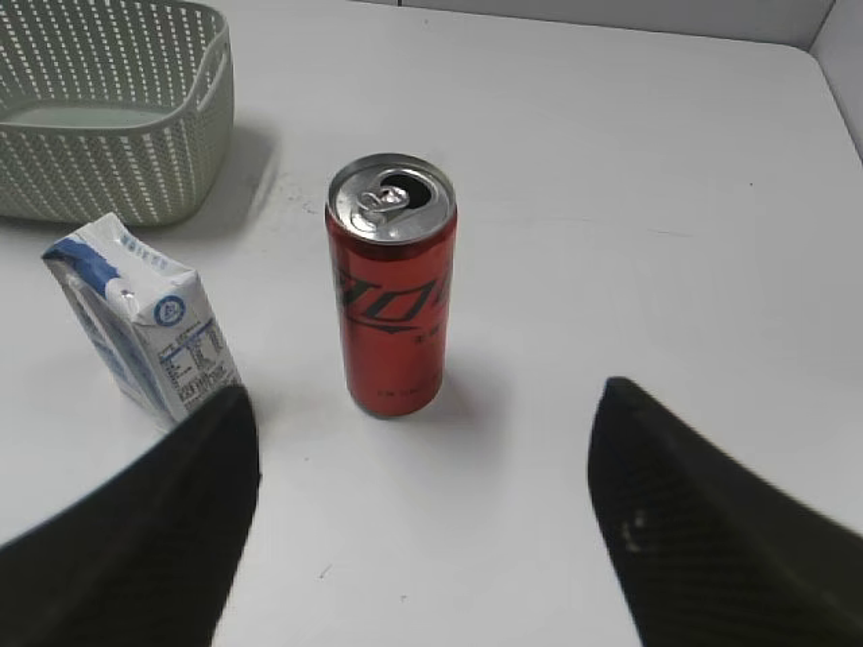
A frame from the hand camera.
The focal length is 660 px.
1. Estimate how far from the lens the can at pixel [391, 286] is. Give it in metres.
Around 0.258 metres.
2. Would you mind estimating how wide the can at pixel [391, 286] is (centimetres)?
Something like 4.8 centimetres.
